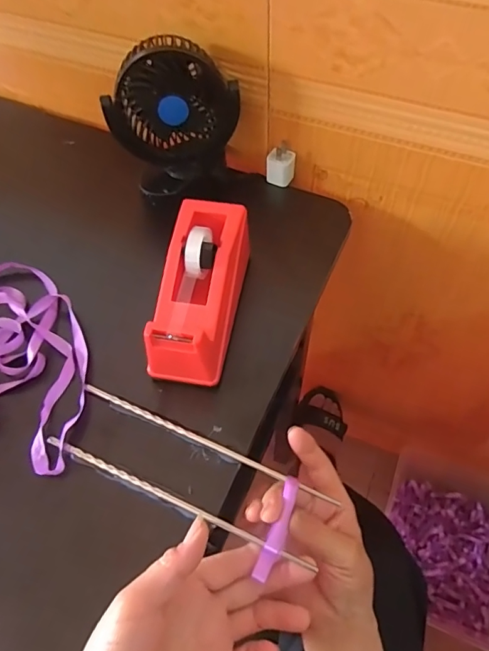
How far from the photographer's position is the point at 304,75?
43.8 centimetres

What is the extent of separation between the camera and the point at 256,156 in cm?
53.7

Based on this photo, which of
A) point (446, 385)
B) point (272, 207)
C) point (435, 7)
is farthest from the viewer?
point (446, 385)

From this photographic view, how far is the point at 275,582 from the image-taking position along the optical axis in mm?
317

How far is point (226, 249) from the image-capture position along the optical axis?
1.262 feet

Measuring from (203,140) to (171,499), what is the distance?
1.125 ft

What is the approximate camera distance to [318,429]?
959mm

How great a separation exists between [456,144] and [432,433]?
0.680 metres

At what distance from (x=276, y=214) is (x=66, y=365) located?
11.34 inches

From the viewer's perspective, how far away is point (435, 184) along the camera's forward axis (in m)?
0.470

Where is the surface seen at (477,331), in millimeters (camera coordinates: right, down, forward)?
(327, 9, 640)

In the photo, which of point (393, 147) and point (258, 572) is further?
point (393, 147)

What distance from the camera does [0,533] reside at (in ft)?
1.135

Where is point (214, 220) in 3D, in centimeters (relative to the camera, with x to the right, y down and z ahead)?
(-2.5, -9.2, 40.6)

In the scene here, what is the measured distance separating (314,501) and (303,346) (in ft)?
0.922

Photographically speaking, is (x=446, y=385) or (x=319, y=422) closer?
(x=446, y=385)

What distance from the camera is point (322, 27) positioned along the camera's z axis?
0.398m

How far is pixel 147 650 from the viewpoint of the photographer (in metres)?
0.252

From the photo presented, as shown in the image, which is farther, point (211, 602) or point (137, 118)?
point (137, 118)

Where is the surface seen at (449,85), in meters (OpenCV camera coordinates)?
(0.173, -0.202, 0.388)

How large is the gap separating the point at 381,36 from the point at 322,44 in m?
0.053

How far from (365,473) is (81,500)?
2.792ft

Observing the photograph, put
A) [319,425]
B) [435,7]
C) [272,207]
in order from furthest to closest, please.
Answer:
[319,425] > [272,207] > [435,7]
